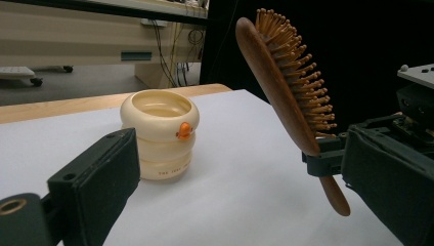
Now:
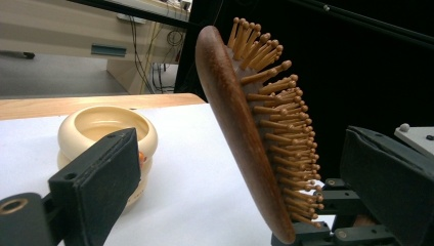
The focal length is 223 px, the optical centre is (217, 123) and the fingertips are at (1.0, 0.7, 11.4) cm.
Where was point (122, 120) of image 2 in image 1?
[167, 102]
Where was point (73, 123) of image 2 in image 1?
[132, 104]
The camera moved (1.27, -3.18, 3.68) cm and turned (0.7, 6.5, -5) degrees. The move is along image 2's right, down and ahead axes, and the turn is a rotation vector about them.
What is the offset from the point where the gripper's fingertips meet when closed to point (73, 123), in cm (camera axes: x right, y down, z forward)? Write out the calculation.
Same point in image 1: (132, 104)
Lens distortion: small
Without the rotation = (132, 104) rotated by (-0.7, -6.5, 5) degrees = (104, 97)
Parallax in x = 104 - 73 = 31 px
Pixels from centre = 104 - 217 = -113 px
Depth = (focal length * move right - pixels from centre * move ahead) / parallax = (223 * 1.27 - (-113) * 3.68) / 31 = (283.21 - (-415.84)) / 31 = 699.05 / 31 = 22.5 cm
Right of the camera: about -14.7 cm
Down from the camera: about 0.0 cm
From the fingertips = (right, down, depth) - fingertips = (-14.7, 0.0, 22.5) - (1.0, 0.7, 11.4) = (-15.7, -0.7, 11.1) cm
Between the fingers? no
